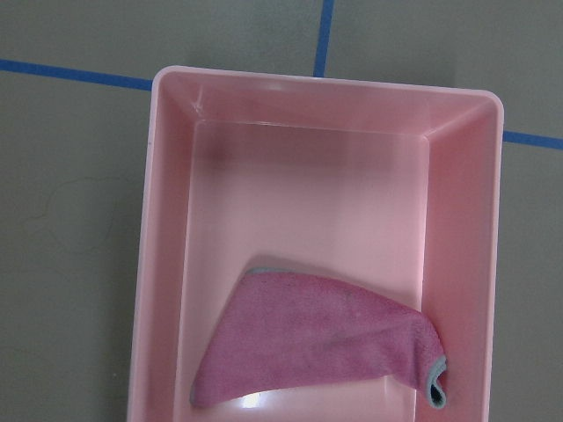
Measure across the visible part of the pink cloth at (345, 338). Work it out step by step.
True size ≈ 19.4 cm
Edges: (212, 337), (438, 339)
Size in pixels = √((438 - 212)² + (339 - 337)²) = 226 px
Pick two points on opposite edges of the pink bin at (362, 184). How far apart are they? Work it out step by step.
True size ≈ 24.3 cm
Edges: (140, 243), (494, 264)
Size in pixels = √((494 - 140)² + (264 - 243)²) = 355 px
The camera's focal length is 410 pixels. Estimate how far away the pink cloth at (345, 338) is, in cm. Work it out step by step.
Depth = focal length · true size / size in pixels = 410 · 19.4 / 226 = 35.2 cm
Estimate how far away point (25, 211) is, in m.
0.371
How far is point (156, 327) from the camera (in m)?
0.306
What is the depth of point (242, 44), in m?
0.382
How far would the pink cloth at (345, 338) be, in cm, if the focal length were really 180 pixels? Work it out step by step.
Depth = focal length · true size / size in pixels = 180 · 19.4 / 226 = 15.5 cm
